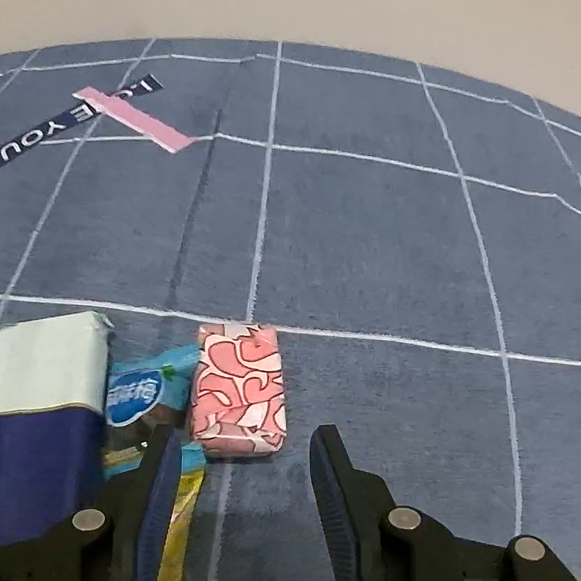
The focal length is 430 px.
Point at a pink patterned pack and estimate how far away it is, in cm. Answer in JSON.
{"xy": [239, 386], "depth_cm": 15.2}
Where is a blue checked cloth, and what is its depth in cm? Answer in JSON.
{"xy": [482, 282], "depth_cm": 20.5}
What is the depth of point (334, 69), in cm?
30.6
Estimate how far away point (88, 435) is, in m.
0.142
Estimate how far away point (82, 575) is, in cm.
6.2
